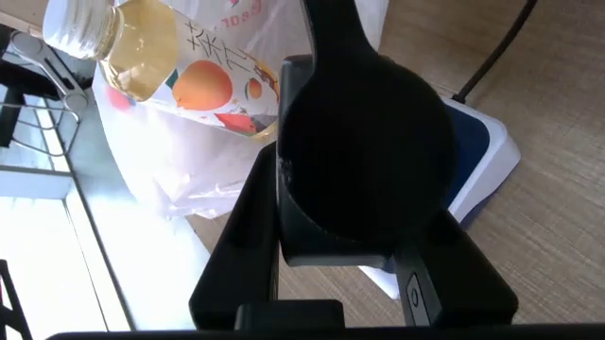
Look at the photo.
Could you estimate how far the spot at (70, 130) is from the camera? Use a full sentence.
=> The camera is separated from the spot at (70, 130) by 107.0 inches.
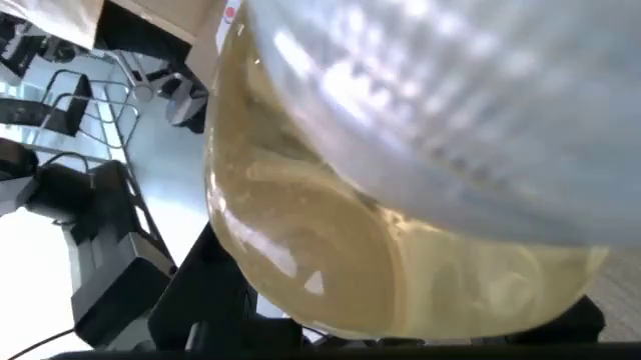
Could you estimate how far the spot at (120, 141) is from the camera? Use a full sentence.
=> The camera is separated from the spot at (120, 141) by 118.9 inches.
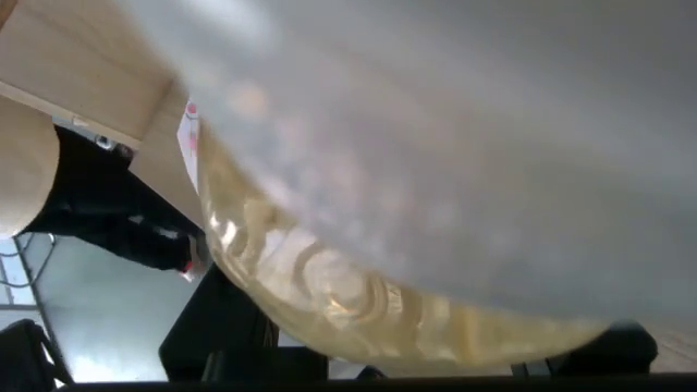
Could you estimate how far the spot at (135, 273) is from the camera? Use a full sentence.
=> The camera is separated from the spot at (135, 273) by 74.5 inches.
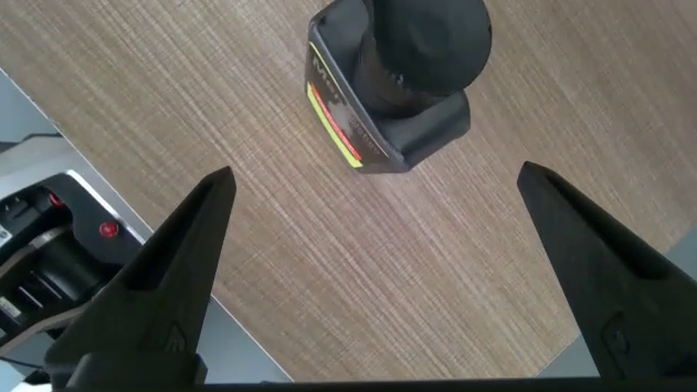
Could you estimate how far the spot at (272, 294) is from the camera? Use a full sentence.
=> The camera is separated from the spot at (272, 294) by 8.4 inches.
